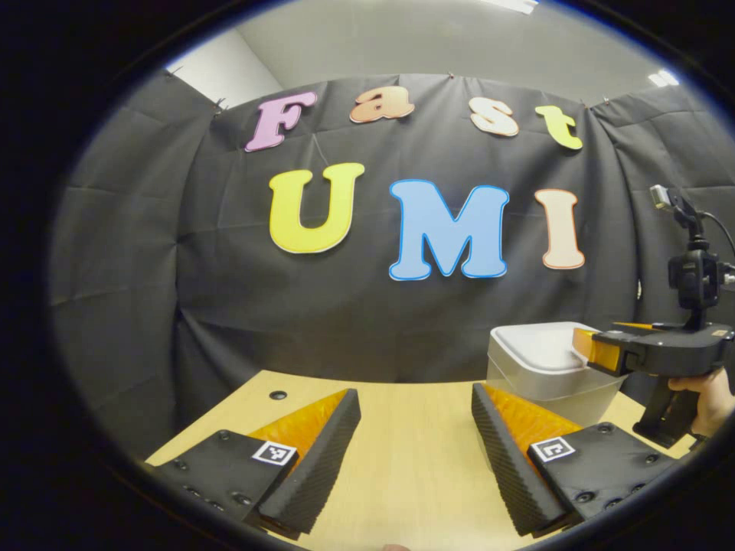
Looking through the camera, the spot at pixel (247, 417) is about four hundred ninety-eight millimetres away.
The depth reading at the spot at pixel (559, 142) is five hundred twenty-eight millimetres.
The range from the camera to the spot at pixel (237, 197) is seven hundred thirty millimetres.
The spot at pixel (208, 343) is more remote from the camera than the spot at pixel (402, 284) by one hundred forty-seven millimetres.
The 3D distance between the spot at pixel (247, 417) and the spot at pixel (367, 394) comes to three hundred seventy-one millimetres.
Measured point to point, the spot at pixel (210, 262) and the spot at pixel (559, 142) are one thousand three hundred thirty-three millimetres apart.
